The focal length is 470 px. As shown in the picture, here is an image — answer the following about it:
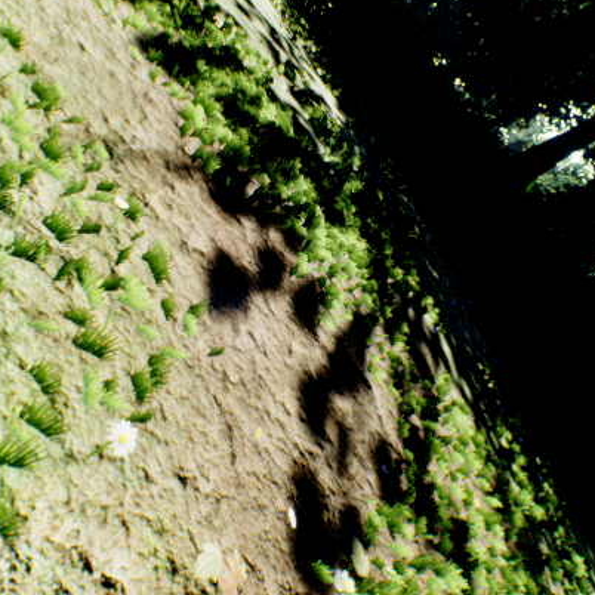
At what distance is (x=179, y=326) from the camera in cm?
175

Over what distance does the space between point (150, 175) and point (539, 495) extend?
16.6 ft

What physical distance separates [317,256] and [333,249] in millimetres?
330

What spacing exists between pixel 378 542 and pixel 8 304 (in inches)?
69.6

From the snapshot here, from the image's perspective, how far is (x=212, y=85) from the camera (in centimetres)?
310

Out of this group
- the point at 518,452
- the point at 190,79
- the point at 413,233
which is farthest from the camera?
the point at 413,233

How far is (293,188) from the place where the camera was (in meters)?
3.42

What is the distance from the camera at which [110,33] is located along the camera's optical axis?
7.84 ft

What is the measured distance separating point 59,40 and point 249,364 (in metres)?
1.65

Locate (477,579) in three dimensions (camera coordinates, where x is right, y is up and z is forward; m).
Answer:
(0.95, -1.46, 2.77)

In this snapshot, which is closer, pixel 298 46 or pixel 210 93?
pixel 210 93

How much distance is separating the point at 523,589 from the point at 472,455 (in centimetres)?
78

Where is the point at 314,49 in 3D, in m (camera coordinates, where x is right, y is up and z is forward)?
(0.34, 4.98, 8.85)

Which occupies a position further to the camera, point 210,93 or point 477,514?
point 477,514

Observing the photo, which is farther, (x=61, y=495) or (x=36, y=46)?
(x=36, y=46)

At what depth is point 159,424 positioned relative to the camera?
56.1 inches

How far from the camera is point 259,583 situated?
1.47m

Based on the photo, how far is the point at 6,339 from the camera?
1.14 m

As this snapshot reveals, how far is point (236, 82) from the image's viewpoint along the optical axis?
11.1 feet

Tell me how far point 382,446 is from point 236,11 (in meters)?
4.61

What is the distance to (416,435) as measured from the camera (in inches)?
126

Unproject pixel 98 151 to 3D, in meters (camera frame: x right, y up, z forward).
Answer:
(-0.74, 0.54, 1.68)

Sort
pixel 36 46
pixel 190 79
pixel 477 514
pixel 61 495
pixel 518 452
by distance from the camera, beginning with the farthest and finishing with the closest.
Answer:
1. pixel 518 452
2. pixel 477 514
3. pixel 190 79
4. pixel 36 46
5. pixel 61 495
